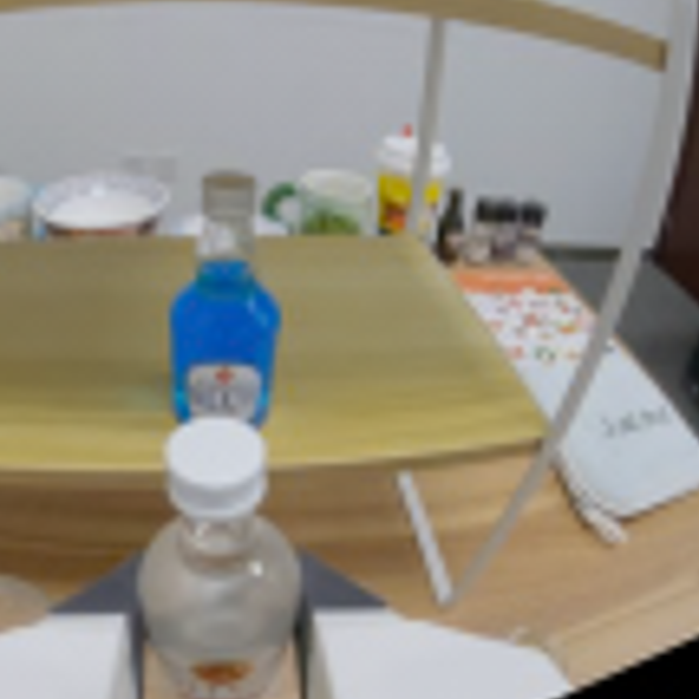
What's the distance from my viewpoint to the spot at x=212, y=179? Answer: The camera is 0.173 meters from the spot at x=212, y=179.
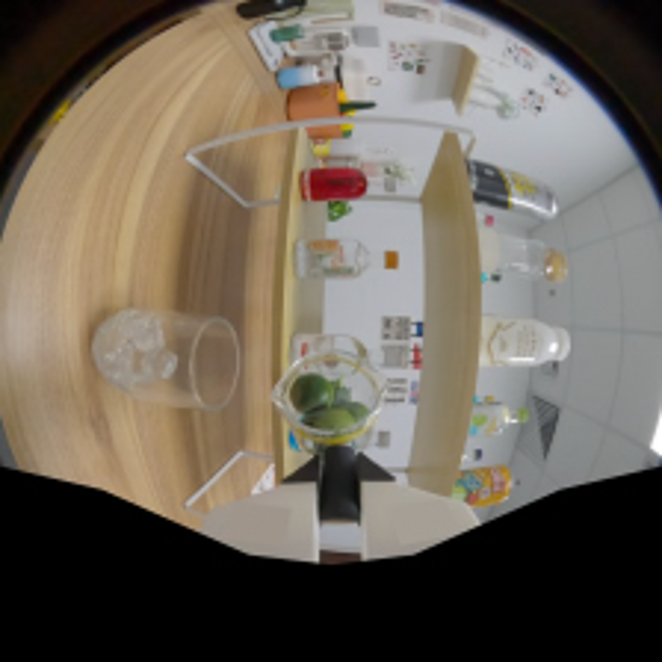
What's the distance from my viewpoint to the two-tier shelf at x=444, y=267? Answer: The camera is 0.270 meters from the two-tier shelf at x=444, y=267.
